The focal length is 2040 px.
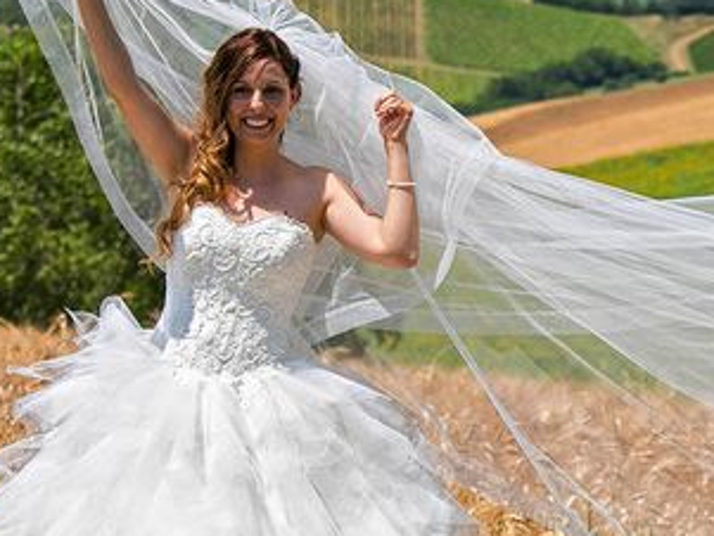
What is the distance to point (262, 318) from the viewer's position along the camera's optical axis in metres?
6.71

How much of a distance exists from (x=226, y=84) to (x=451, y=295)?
50.7 inches

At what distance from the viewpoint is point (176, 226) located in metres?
6.88

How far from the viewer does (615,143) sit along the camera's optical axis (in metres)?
62.7

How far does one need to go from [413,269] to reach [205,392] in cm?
116

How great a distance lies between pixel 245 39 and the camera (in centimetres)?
686

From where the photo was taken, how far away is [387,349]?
808 cm

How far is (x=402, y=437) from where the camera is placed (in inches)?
261

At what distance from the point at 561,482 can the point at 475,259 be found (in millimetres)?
870

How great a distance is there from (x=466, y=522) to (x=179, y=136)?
1.72m

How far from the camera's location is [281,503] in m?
6.39

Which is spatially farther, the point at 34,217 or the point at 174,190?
the point at 34,217

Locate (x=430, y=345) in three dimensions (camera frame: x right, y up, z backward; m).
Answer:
(0.28, -0.30, -7.82)

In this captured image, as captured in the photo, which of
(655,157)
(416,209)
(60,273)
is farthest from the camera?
(655,157)

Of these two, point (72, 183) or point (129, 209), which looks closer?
point (129, 209)

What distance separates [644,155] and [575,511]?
5382 cm

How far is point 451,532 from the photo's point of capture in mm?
6542

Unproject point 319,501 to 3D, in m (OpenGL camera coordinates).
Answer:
(-0.12, -0.73, -6.40)

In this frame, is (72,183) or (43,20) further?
(72,183)

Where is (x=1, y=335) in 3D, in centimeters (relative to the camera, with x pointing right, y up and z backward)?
(-292, -56, -1699)

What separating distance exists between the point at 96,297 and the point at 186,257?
27809 millimetres

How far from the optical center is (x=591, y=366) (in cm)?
755

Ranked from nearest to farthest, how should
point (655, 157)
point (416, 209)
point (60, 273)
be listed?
point (416, 209)
point (60, 273)
point (655, 157)
